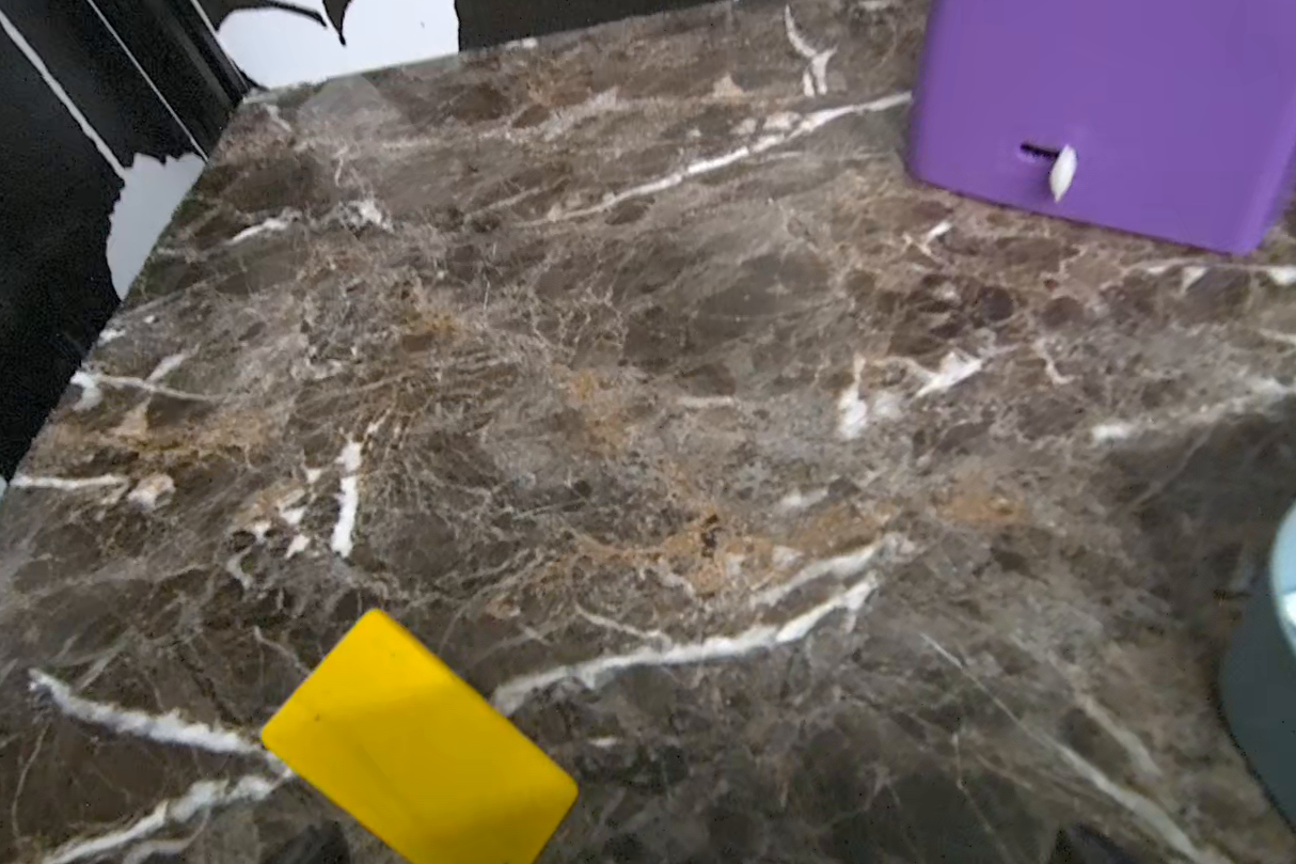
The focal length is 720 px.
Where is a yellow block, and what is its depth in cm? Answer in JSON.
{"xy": [380, 729], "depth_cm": 13.6}
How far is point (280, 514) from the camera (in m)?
0.214
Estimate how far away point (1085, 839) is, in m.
0.088
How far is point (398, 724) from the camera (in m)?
0.138
